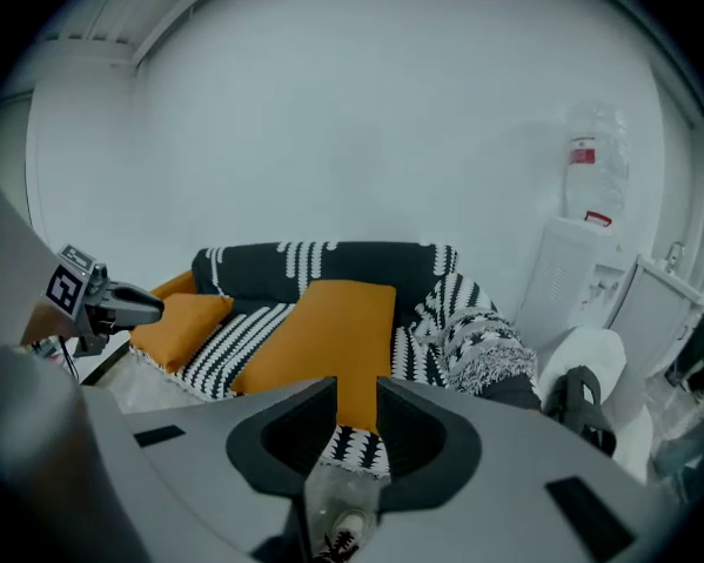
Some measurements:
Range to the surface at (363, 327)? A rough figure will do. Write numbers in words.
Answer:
forty-eight centimetres
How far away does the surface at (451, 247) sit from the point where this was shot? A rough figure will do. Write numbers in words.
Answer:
sixty-six centimetres
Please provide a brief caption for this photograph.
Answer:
Robotic grippers before a covered sofa
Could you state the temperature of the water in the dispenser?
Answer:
The photo cannot show that.
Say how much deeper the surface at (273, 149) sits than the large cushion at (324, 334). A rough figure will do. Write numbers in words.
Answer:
twenty-two centimetres
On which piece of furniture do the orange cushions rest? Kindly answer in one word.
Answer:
Sofa
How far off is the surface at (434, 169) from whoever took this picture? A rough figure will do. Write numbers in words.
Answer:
fifty-seven centimetres
